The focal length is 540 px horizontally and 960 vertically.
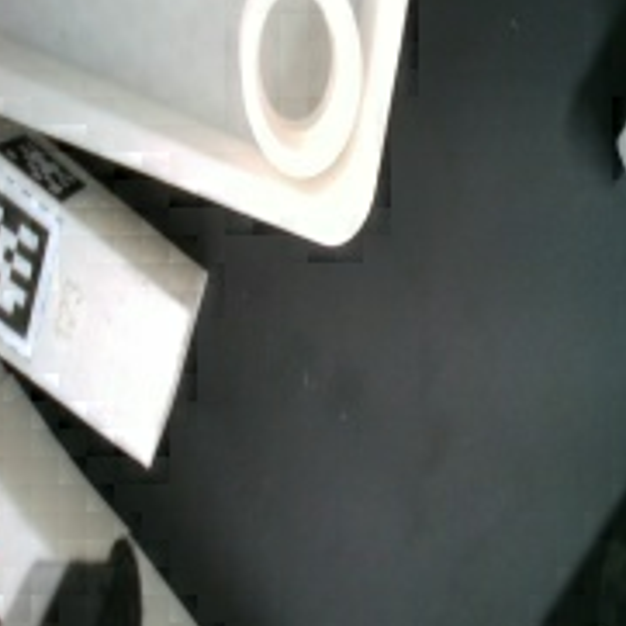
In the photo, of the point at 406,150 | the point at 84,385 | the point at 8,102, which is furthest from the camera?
the point at 406,150

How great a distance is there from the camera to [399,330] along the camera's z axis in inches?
7.59

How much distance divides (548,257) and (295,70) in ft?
0.32

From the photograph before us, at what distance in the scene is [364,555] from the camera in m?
0.20

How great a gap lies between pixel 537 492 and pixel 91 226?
16.3cm

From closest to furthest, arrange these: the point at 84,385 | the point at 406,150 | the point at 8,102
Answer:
the point at 8,102 → the point at 84,385 → the point at 406,150

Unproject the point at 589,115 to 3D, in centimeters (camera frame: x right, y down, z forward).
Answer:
(9.5, -3.8, 18.4)

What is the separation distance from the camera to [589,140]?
18.5cm

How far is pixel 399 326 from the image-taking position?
0.19 m

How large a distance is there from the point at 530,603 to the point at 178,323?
5.79 inches

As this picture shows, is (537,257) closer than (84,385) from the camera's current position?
No

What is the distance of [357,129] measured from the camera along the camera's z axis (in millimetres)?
154

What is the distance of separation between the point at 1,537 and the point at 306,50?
0.12 meters

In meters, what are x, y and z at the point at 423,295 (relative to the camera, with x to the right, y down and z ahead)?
(0.039, -0.003, 0.191)

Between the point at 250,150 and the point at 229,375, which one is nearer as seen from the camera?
the point at 250,150

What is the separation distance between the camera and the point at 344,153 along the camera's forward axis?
0.512ft

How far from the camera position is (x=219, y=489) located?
0.20 metres

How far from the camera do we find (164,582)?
0.20m

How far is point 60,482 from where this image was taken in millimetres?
186

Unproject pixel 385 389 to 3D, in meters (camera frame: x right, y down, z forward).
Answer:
(0.026, 0.015, 0.196)

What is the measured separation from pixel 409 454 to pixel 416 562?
0.082ft

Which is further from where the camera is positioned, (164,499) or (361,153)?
(164,499)

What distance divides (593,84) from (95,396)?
17.0cm
